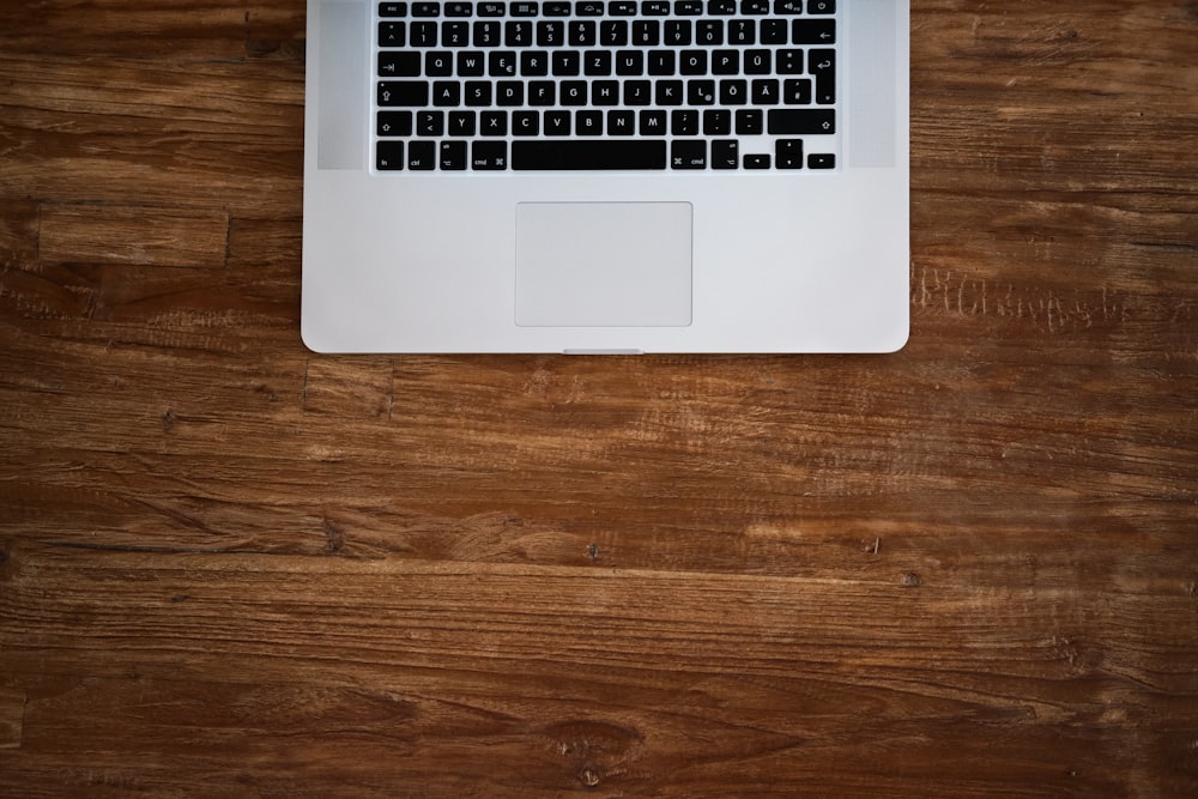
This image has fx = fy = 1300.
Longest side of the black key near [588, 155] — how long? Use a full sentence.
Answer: The span of the black key near [588, 155] along its longest direction is 9.2cm.
